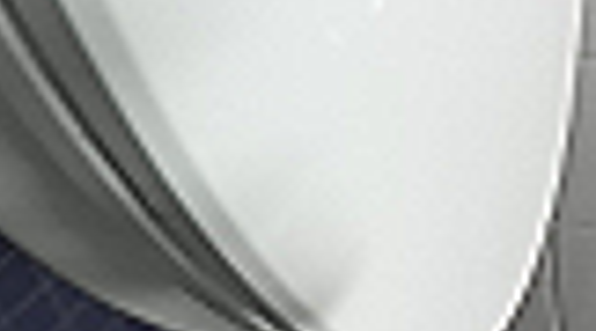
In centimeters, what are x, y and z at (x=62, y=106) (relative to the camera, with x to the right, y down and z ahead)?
(-4.8, -1.2, 13.0)

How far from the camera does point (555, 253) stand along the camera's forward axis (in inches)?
23.74

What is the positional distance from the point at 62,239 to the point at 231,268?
0.054 meters

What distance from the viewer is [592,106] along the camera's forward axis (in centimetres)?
50.8

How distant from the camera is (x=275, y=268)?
0.175 m

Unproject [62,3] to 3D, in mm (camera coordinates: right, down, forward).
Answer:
(-41, -28, 110)

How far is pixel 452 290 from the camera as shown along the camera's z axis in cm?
27.7

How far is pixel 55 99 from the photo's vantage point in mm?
129

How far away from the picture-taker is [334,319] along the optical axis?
0.203m

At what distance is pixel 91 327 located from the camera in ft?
2.329

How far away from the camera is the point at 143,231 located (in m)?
0.157

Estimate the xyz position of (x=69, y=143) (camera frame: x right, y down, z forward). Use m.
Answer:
(-0.048, -0.005, 0.137)

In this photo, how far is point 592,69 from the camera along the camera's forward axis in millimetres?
493

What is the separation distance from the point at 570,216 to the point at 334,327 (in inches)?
16.91
